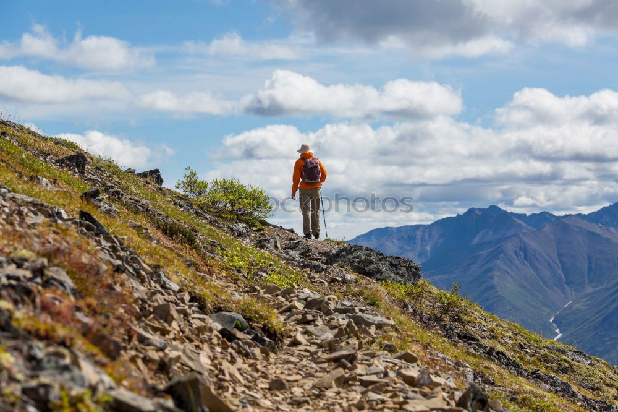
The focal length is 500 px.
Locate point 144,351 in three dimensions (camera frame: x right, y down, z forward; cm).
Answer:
(-223, 197, 685)

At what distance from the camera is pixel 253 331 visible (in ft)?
33.0

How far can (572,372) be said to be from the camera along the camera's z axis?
22.1 metres

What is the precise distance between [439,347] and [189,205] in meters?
15.9

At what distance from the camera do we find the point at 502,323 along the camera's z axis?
2553cm

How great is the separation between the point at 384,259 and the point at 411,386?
14.8m

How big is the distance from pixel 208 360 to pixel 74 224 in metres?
4.15

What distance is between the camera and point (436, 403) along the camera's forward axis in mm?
7707

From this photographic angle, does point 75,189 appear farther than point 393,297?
No

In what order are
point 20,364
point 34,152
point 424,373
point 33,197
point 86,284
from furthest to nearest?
1. point 34,152
2. point 33,197
3. point 424,373
4. point 86,284
5. point 20,364

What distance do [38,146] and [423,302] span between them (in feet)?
59.0

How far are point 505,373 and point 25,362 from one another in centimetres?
1613

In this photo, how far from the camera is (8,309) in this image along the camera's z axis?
5.16m

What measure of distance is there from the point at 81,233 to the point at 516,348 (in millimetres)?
19025

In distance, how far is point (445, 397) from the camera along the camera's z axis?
8086 mm

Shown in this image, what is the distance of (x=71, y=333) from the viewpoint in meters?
5.38

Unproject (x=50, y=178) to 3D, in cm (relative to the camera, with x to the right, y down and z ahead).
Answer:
(-756, -81, 1477)

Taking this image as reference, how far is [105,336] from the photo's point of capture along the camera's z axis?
604 cm

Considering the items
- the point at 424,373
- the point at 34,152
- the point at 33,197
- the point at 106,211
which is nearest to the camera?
the point at 424,373

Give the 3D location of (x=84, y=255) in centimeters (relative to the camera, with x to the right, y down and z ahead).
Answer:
(-363, 80, 814)

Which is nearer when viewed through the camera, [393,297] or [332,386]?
[332,386]

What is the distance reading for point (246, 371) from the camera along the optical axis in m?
8.51

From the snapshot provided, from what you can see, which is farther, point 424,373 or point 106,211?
point 106,211
